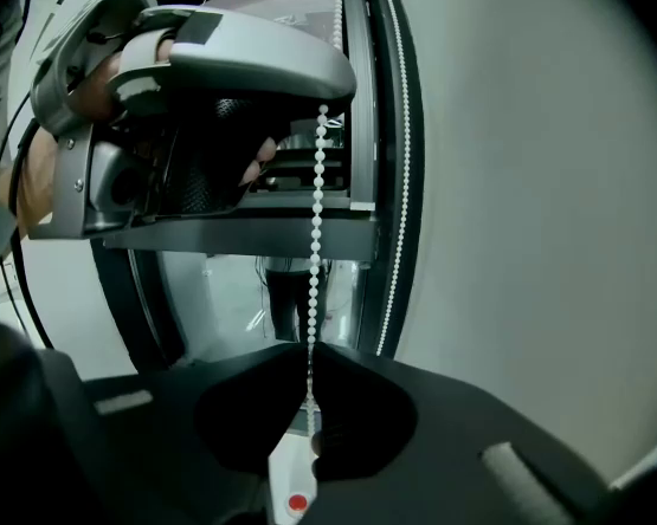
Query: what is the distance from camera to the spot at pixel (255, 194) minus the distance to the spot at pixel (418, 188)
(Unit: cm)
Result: 5.8 cm
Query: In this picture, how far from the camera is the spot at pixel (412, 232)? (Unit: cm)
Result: 20.5 cm
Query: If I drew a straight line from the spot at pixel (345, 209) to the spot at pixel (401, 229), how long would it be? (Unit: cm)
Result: 9.2 cm
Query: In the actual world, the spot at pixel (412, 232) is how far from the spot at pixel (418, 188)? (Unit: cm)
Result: 5.2 cm
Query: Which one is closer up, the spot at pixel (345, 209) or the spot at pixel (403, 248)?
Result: the spot at pixel (403, 248)
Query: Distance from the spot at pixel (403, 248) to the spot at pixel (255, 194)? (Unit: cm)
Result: 22.3 cm
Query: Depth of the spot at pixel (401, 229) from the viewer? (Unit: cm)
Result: 20.5 cm
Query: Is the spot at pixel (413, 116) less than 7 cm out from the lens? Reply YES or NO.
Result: NO
